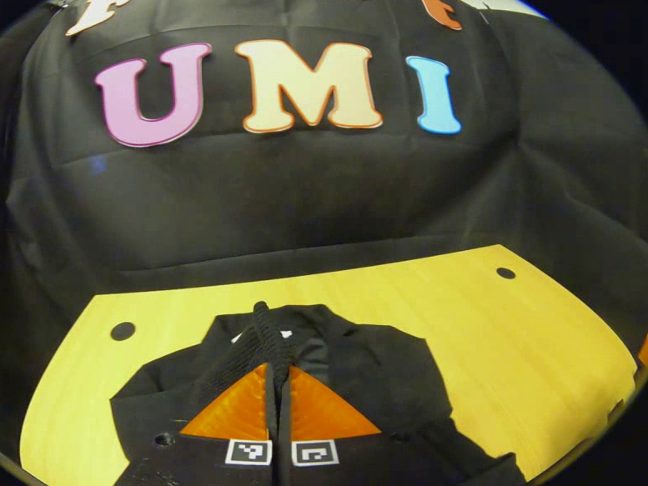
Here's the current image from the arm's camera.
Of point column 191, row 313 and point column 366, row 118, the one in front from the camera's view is point column 191, row 313.
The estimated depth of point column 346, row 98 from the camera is 21.0 inches.
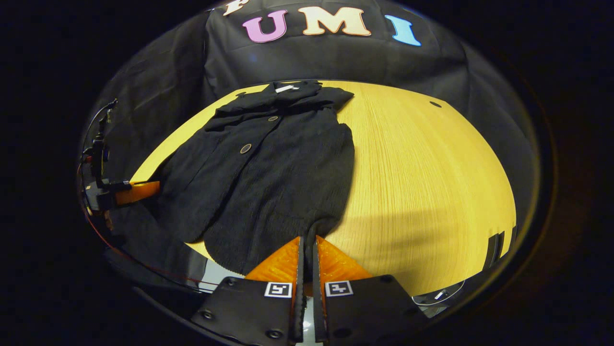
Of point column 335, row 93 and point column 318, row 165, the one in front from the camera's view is point column 318, row 165.
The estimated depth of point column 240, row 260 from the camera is 5.2 inches.
